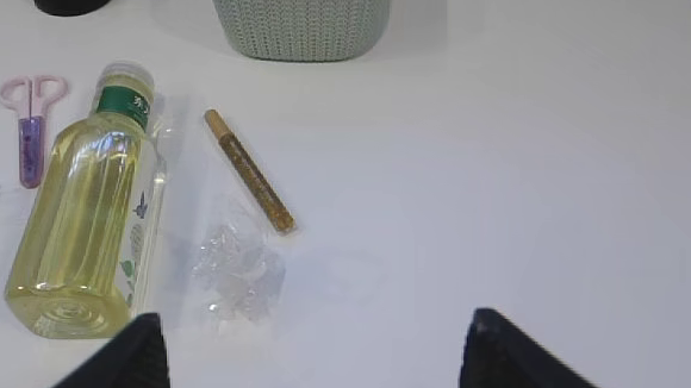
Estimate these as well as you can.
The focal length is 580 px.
Prompt: Estimate the straight-line distance from the gripper tips to the plastic sheet at (x=240, y=273). Use cm.
Response: 26.6

